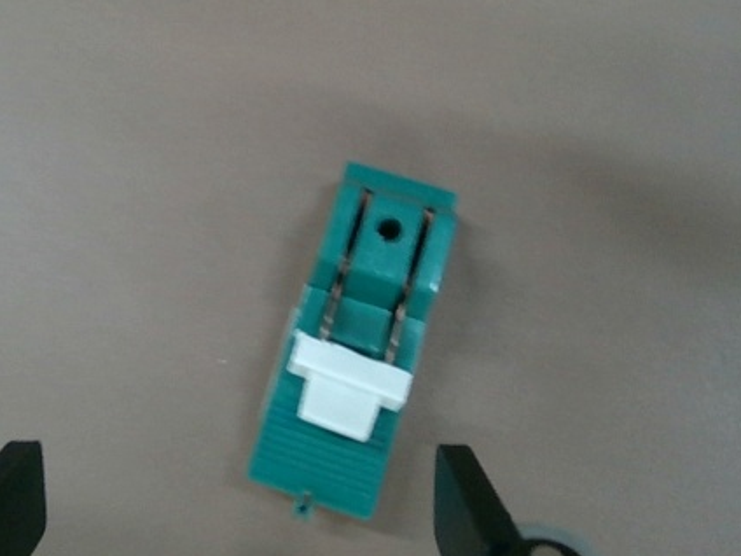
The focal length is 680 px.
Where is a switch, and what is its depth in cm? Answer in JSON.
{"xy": [360, 343], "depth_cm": 22.7}
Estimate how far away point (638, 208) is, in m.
0.274
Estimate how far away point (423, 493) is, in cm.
24.5
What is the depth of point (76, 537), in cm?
24.3
